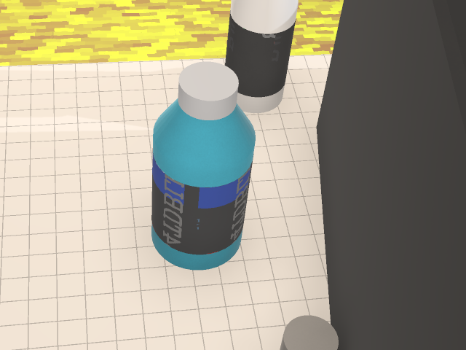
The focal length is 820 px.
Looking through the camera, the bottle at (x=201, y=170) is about 16.5 in away.
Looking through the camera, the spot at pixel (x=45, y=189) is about 20.2 in away.
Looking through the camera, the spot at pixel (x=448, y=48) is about 11.1 in away.
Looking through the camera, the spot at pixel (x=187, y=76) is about 16.2 in away.
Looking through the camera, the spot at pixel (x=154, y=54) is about 64.4 in away.
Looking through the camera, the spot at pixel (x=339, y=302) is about 17.4 in away.
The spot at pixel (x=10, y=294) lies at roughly 18.1 in from the camera.
